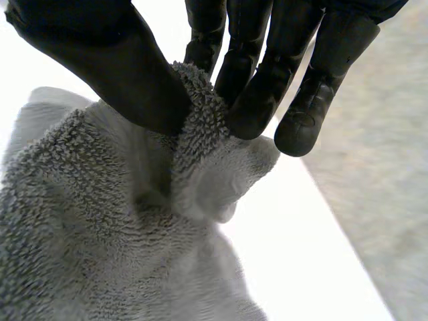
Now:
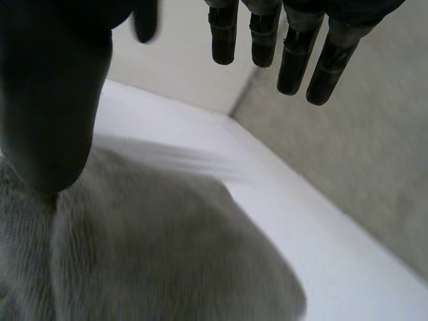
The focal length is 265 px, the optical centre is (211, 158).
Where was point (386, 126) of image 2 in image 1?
[422, 157]
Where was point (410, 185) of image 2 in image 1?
[423, 227]
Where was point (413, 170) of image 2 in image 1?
out of view
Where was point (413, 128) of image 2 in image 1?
out of view
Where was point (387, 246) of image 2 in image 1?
[373, 277]
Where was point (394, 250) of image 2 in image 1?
[379, 284]
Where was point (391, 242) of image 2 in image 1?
[379, 275]
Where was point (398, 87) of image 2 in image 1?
out of view
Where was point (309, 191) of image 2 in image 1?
[314, 196]
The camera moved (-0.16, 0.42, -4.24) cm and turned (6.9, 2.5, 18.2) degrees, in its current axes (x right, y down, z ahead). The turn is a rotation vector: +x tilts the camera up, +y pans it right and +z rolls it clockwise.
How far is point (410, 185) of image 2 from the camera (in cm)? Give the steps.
Same point in image 1: (423, 227)
Lens distortion: small
Without the rotation = (423, 227) rotated by (-6.9, -2.5, -18.2) degrees = (425, 190)
Disparity in x = 425 - 410 = 15 px
Pixels from centre = 425 - 211 = 214 px
Depth = (focal length * move right - pixels from centre * move ahead) / disparity = (265 * (-0.16) - 214 * (-4.24)) / 15 = (-42.4 - (-907.36)) / 15 = 864.96 / 15 = 57.7 cm
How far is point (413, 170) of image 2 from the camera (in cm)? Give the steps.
Same point in image 1: out of view, so can't triangulate
Depth by eye ≈ 57.0 cm
